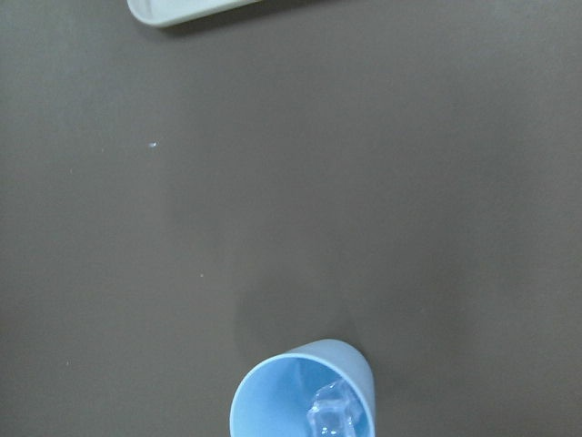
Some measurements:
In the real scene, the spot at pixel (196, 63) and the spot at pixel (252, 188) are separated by 11.6 centimetres, point to point.
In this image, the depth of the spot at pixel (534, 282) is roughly 25.7 centimetres.
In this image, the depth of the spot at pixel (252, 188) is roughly 31.9 centimetres.
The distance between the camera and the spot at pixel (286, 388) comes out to 27.8 centimetres.
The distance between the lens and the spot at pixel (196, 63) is 34.1 centimetres.
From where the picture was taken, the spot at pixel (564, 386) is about 24.8 centimetres away.
